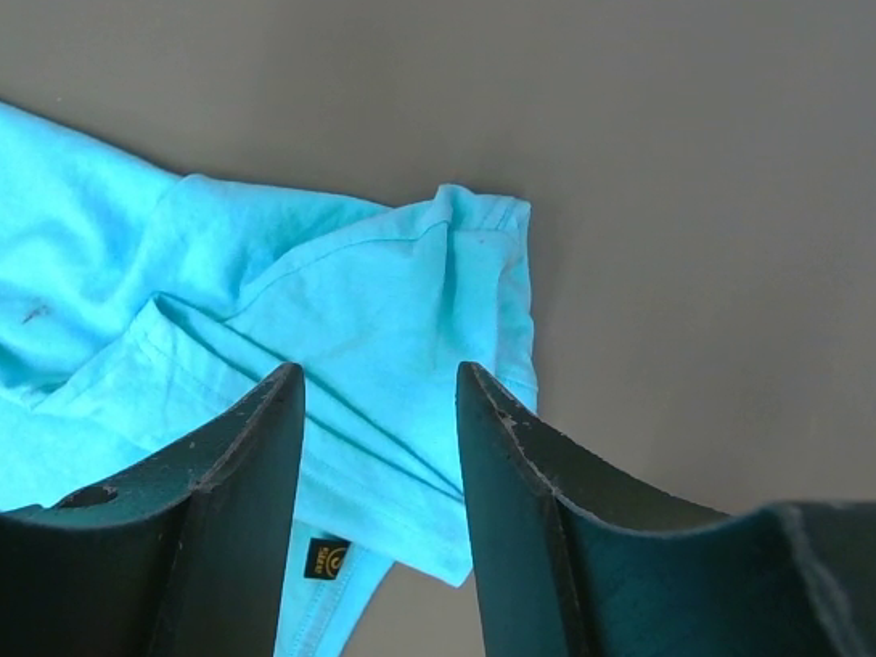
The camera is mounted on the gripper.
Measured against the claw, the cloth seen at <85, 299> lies left.
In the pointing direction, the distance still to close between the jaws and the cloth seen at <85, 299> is 0.080 metres.
